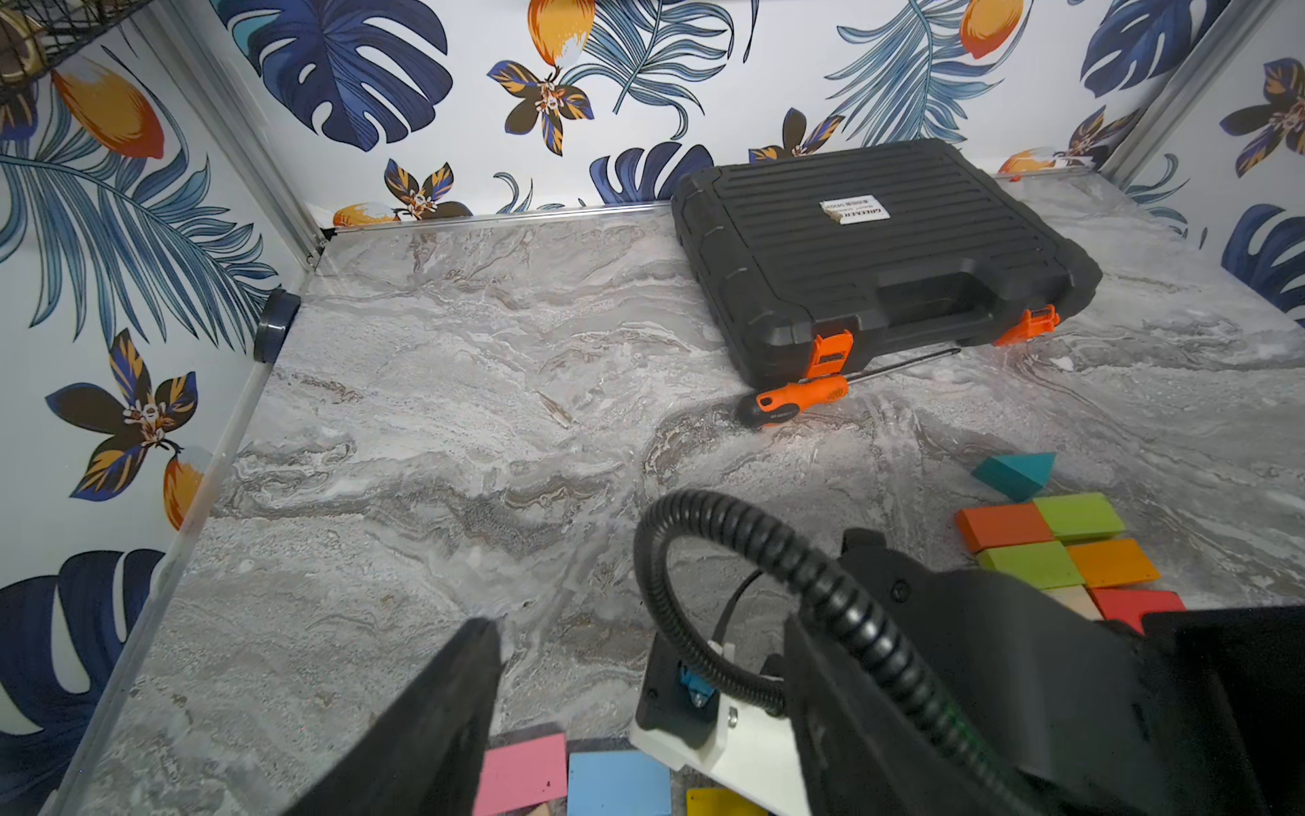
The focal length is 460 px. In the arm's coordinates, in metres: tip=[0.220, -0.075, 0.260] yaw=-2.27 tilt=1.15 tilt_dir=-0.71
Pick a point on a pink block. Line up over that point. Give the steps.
Pink block: at (523, 773)
Spot straight below the gripper: (637, 711)
Error right in the image ≈ -0.068 m
Error up in the image ≈ -0.017 m
Image right, in the arm's axes = (cos(yaw), sin(yaw)) = (cos(-2.27), sin(-2.27)) = (-0.644, -0.765)
Image up, in the arm's axes = (-sin(yaw), cos(yaw)) = (0.765, -0.644)
Move = error right * image right + error up * image up = -0.068 * (-0.644, -0.765) + (-0.017) * (0.765, -0.644) = (0.031, 0.063) m
Target = tip + move = (0.220, -0.075) + (0.031, 0.063) = (0.251, -0.012) m
Distance to move = sqrt(0.031^2 + 0.063^2) = 0.070 m
Lined up before the move (within 0.02 m)? 0.070 >= 0.02, so no
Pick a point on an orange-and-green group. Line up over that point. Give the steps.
Orange-and-green group: at (1059, 543)
Spot straight below the gripper: (637, 711)
Error right in the image ≈ 0.320 m
Error up in the image ≈ 0.111 m
Image right, in the arm's axes = (cos(yaw), sin(yaw)) = (cos(-2.27), sin(-2.27)) = (-0.644, -0.765)
Image up, in the arm's axes = (-sin(yaw), cos(yaw)) = (0.765, -0.644)
Move = error right * image right + error up * image up = 0.320 * (-0.644, -0.765) + 0.111 * (0.765, -0.644) = (-0.121, -0.316) m
Target = tip + move = (0.220, -0.075) + (-0.121, -0.316) = (0.099, -0.391) m
Distance to move = sqrt((-0.121)^2 + (-0.316)^2) = 0.338 m
Lined up before the move (within 0.02 m)? 0.338 >= 0.02, so no
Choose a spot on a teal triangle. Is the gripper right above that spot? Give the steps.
Teal triangle: at (1016, 474)
Spot straight below the gripper: (637, 711)
Error right in the image ≈ 0.306 m
Error up in the image ≈ 0.160 m
Image right, in the arm's axes = (cos(yaw), sin(yaw)) = (cos(-2.27), sin(-2.27)) = (-0.644, -0.765)
Image up, in the arm's axes = (-sin(yaw), cos(yaw)) = (0.765, -0.644)
Move = error right * image right + error up * image up = 0.306 * (-0.644, -0.765) + 0.160 * (0.765, -0.644) = (-0.075, -0.337) m
Target = tip + move = (0.220, -0.075) + (-0.075, -0.337) = (0.145, -0.412) m
Distance to move = sqrt((-0.075)^2 + (-0.337)^2) = 0.345 m
Lined up (within 0.02 m)? 0.345 >= 0.02, so no
